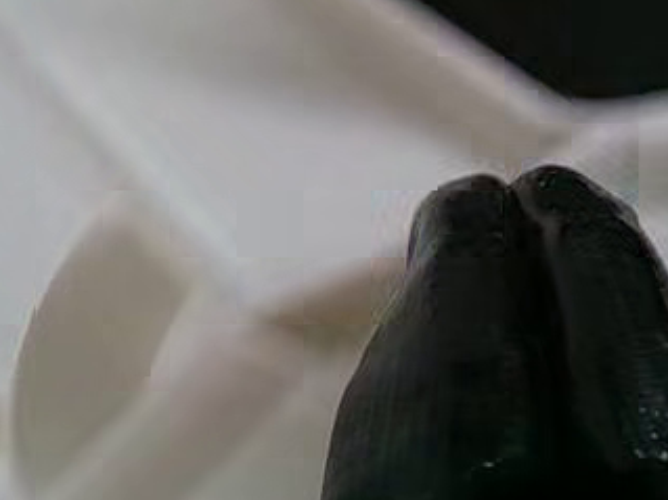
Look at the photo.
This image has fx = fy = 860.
<question>Can you estimate how far the surface at (325,40) is from the surface at (455,222)? Use inches. Number only.</question>
<answer>2.8</answer>
<question>Let me know whether the surface at (568,241) is farther from the camera than 2 inches.</question>
<answer>yes</answer>
<question>i need the depth for the surface at (455,222)
Use inches. Number only.</question>
<answer>3.1</answer>
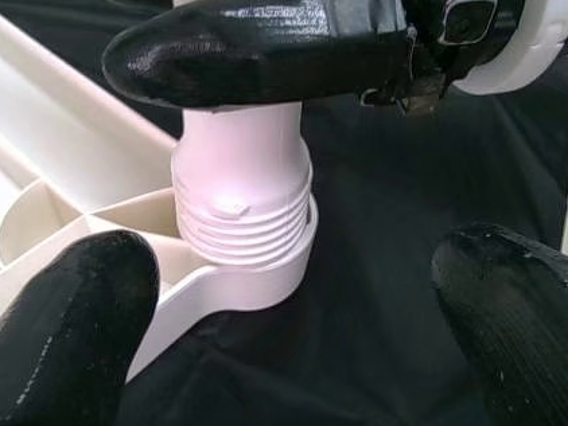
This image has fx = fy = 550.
<question>Can you estimate how far the surface at (189,383) is from the surface at (176,32)? Use inches. Number only.</question>
<answer>5.8</answer>
<question>Let me know whether the surface at (176,32) is farther from the camera than 2.5 inches.</question>
<answer>yes</answer>
<question>i need the depth for the surface at (421,3)
Use inches. Number only.</question>
<answer>4.6</answer>
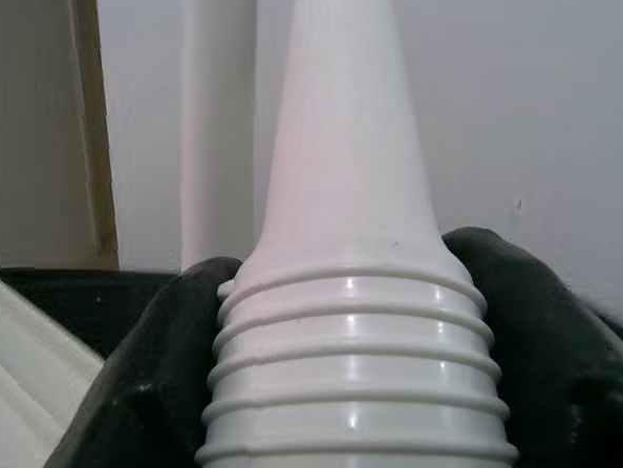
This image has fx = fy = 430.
<question>Can you estimate how far the surface at (343,127) is from the surface at (389,241)? Use inches. Number only.</question>
<answer>0.9</answer>
<question>Let me know whether the surface at (389,241) is farther from the camera than 4 inches.</question>
<answer>no</answer>
<question>i need the depth for the surface at (230,292)
Use inches. Number only.</question>
<answer>2.8</answer>
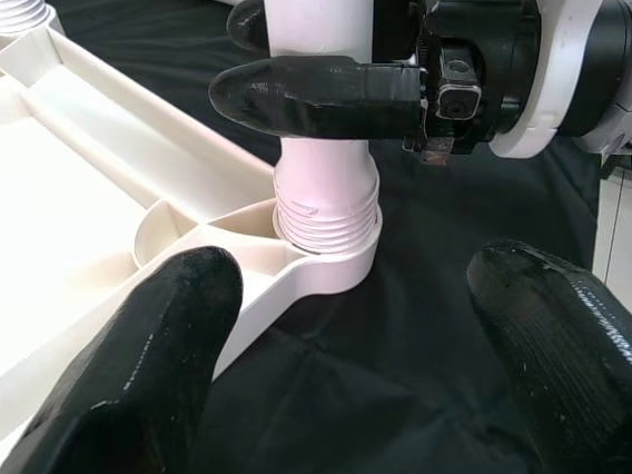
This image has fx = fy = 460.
<question>Can you estimate how far the surface at (12,55) is from the surface at (56,108)? Use inches. Number only.</question>
<answer>1.9</answer>
<question>Let me know whether the surface at (492,229) is farther from the camera than 7 inches.</question>
<answer>yes</answer>
<question>i need the depth for the surface at (154,331)
Use inches. Number only.</question>
<answer>2.6</answer>
